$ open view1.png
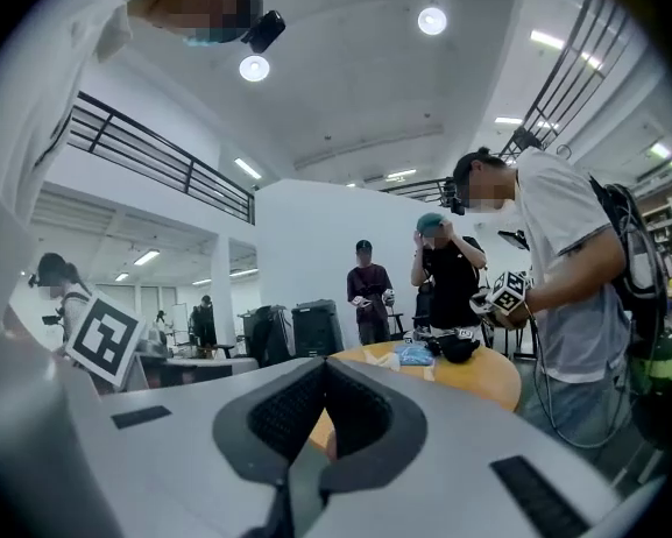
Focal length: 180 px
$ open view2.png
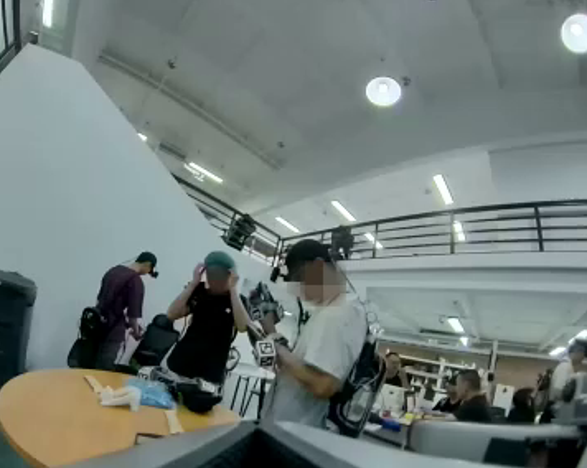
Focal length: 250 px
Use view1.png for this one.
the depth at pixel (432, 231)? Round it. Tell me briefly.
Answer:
That's 1.0 m.
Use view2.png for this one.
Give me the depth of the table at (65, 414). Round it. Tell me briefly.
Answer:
Around 0.4 m.
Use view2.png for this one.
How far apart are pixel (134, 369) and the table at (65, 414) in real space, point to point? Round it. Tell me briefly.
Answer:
Best guess: 1.8 m.
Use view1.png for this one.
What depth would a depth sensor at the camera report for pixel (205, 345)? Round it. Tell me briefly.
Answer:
Close to 2.4 m.
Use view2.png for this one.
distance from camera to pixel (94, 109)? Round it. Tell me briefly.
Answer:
Somewhere near 2.3 m.
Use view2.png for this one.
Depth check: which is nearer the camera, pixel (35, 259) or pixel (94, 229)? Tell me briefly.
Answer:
Should be pixel (35, 259).
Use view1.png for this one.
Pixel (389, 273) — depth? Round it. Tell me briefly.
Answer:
It's about 2.6 m away.
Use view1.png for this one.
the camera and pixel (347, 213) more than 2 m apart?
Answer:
yes
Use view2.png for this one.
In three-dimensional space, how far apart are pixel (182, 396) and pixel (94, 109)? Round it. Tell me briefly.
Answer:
Straight line: 3.1 m.
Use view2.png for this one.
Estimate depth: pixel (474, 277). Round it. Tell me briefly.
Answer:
It's about 3.4 m away.
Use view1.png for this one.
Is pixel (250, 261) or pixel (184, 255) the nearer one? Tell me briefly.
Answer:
Pixel (184, 255), I think.
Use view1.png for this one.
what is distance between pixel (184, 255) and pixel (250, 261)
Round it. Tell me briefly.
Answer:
Roughly 1.8 m.
